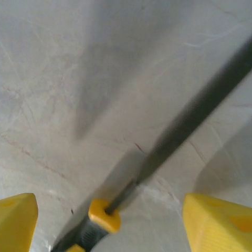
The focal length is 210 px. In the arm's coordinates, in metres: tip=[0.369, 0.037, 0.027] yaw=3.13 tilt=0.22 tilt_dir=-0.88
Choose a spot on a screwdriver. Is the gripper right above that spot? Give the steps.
Screwdriver: pixel (174, 134)
Going straight down, the gripper lands at: (112, 194)
Error right in the picture ≈ 0.027 m
Error up in the picture ≈ 0.033 m
Picture right, in the arm's axes = (cos(yaw), sin(yaw)) = (cos(3.13), sin(3.13)) = (-1.000, 0.012)
Picture up, in the arm's axes = (-sin(yaw), cos(yaw)) = (-0.012, -1.000)
Move = error right × picture right + error up × picture up = 0.027 × (-1.000, 0.012) + 0.033 × (-0.012, -1.000) = (-0.027, -0.033) m
Goal = tip + move = (0.369, 0.037) + (-0.027, -0.033) = (0.342, 0.004) m
Distance to move = √((-0.027)² + (-0.033)²) = 0.043 m
Lined up (within 0.02 m)? 0.043 ≥ 0.02, so no
